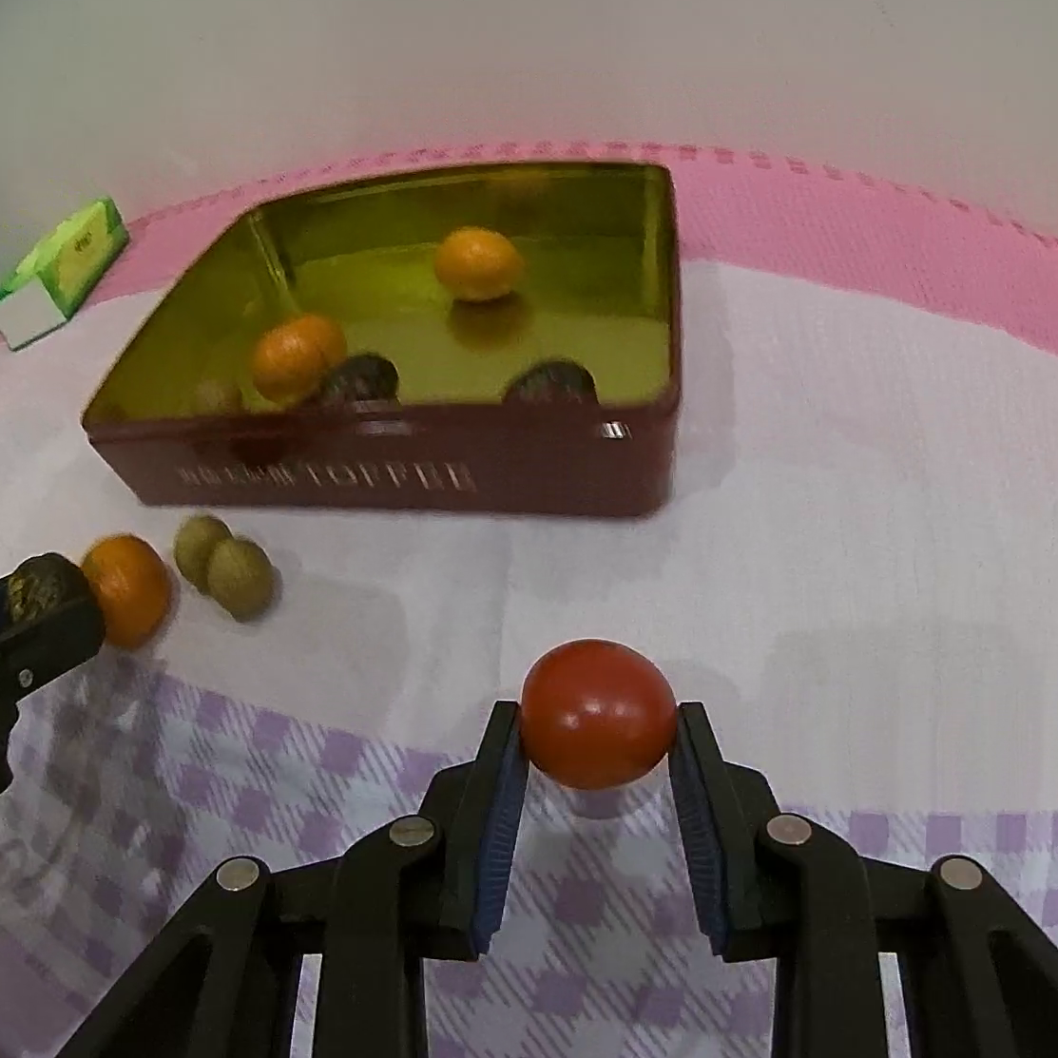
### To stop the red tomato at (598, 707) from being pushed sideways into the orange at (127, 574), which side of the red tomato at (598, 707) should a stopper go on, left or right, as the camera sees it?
Left

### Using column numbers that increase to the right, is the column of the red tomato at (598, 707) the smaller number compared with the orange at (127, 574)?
No

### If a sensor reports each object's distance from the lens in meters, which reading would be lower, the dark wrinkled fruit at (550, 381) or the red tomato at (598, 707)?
The red tomato

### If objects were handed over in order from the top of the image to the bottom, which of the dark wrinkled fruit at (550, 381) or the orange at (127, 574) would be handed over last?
The orange

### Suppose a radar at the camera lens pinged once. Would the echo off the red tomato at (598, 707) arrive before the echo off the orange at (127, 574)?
Yes

